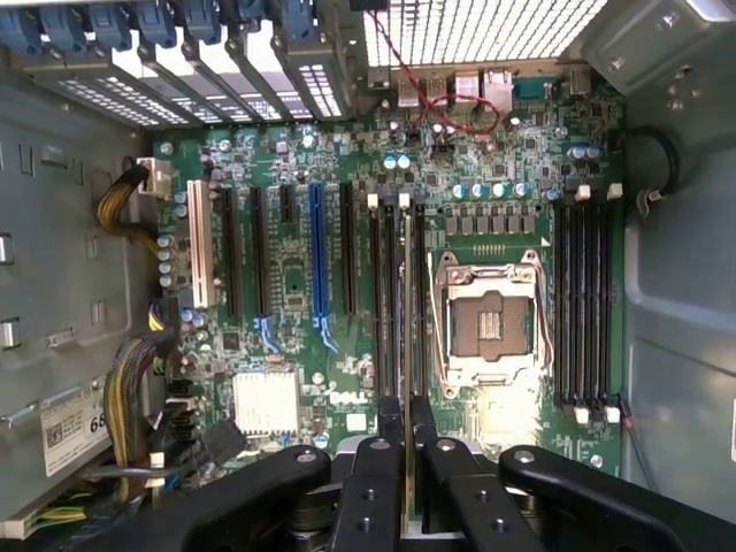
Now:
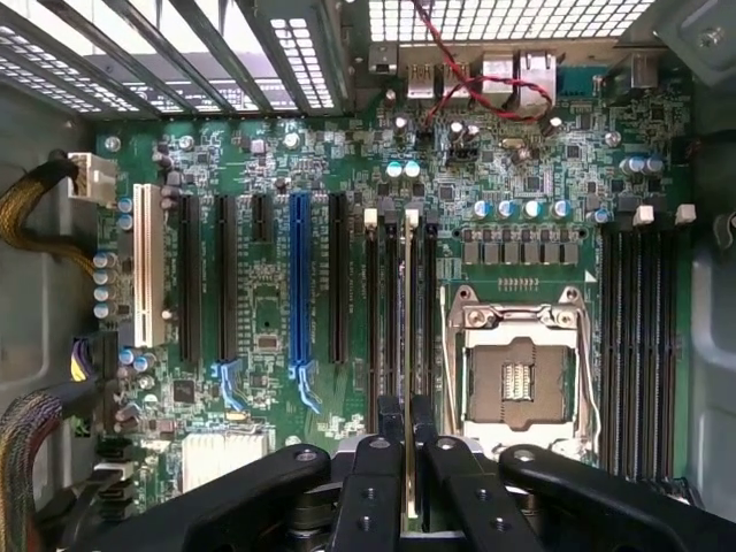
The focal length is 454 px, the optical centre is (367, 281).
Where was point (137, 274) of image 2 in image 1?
[193, 251]
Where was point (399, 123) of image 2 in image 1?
[393, 126]
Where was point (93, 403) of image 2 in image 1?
[173, 346]
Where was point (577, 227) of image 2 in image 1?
[535, 203]
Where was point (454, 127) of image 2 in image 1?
[436, 128]
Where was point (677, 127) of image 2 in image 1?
[612, 121]
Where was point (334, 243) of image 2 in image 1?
[344, 221]
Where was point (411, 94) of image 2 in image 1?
[401, 103]
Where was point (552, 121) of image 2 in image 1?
[512, 120]
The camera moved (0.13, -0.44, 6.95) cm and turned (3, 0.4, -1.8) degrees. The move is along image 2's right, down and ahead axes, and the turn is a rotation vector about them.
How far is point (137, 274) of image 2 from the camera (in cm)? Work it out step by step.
Match in image 1: (193, 251)
Lens distortion: small
Without the rotation = (193, 251) rotated by (-3, -0.4, 1.8) degrees = (190, 269)
Shift in x = 190 - 137 = 53 px
Pixels from centre = 190 - 367 = -177 px
Depth = (focal length * move right - pixels from centre * move ahead) / shift = (454 * 0.13 - (-177) * 6.95) / 53 = (59.02 - (-1230.15)) / 53 = 1289.17 / 53 = 24.3 cm
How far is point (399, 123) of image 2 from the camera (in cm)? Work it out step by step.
Match in image 1: (393, 126)
Lens distortion: small
Without the rotation = (393, 126) rotated by (-3, -0.4, 1.8) degrees = (394, 153)
Shift in y = 153 - 123 = 30 px
Pixels from centre = 153 - 281 = -128 px
Depth = (focal length * move down - pixels from centre * move ahead) / shift = (454 * (-0.44) - (-128) * 6.95) / 30 = (-199.76 - (-889.6)) / 30 = 689.84 / 30 = 23.0 cm
